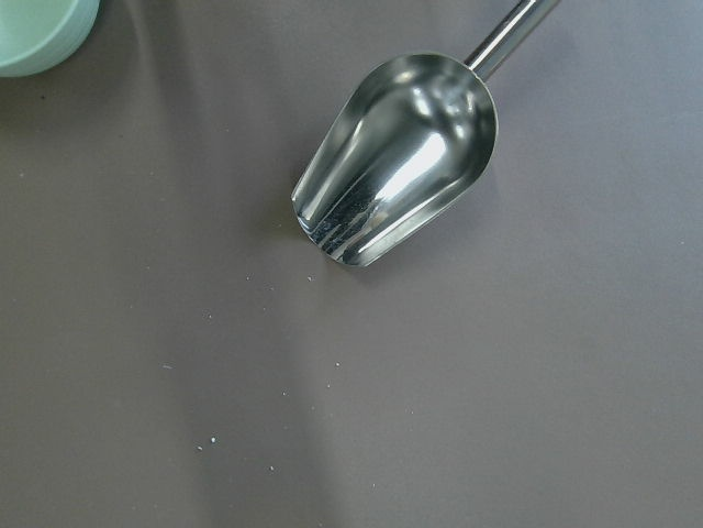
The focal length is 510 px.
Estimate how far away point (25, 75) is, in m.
0.341
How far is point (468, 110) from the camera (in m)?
0.325
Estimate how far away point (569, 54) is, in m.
0.354
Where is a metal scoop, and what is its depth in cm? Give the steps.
Position in the image: (402, 153)
Edges: (366, 78), (489, 158)
Apparent size = sqrt((489 - 366)^2 + (158 - 78)^2) = 147 px
True size ≈ 9.3 cm
Depth = focal length * true size / apparent size = 510 * 9.3 / 147 = 32.3 cm
